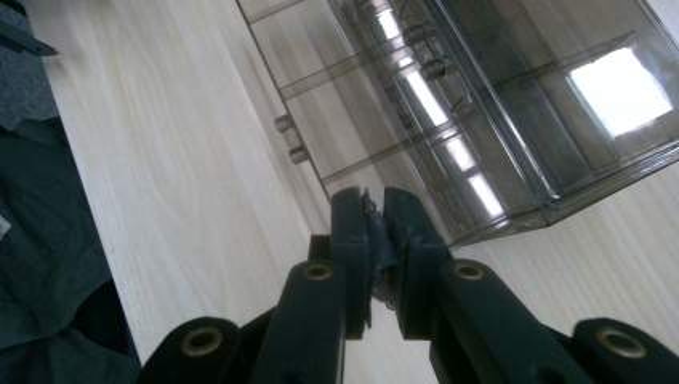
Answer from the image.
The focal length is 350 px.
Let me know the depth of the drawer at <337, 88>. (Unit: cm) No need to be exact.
29 cm
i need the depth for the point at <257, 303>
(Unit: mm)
249 mm
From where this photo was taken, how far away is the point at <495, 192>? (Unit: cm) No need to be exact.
20 cm
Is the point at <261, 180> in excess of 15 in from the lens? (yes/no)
no
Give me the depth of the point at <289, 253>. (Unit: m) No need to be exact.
0.26 m
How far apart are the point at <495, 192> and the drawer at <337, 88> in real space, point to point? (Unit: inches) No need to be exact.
6 in
